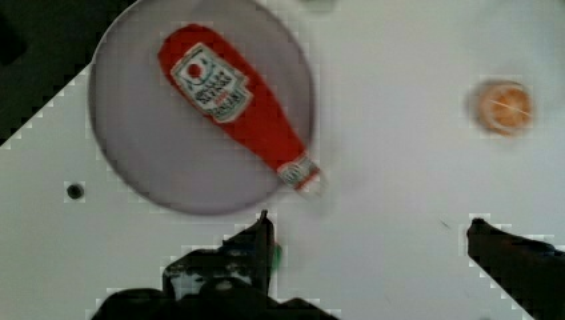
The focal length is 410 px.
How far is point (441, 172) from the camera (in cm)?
44.8
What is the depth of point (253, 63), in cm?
43.7
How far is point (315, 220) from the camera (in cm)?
43.9
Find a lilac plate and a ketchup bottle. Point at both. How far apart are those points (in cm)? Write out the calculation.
Lilac plate: at (133, 160), depth: about 42.9 cm
Ketchup bottle: at (237, 106), depth: about 40.6 cm
Difference across the image: about 12.3 cm
Depth difference = 42.9 - 40.6 = 2.3 cm
Total distance = sqrt(difference across the image^2 + depth difference^2) = sqrt(12.3^2 + 2.3^2) = 12.5 cm
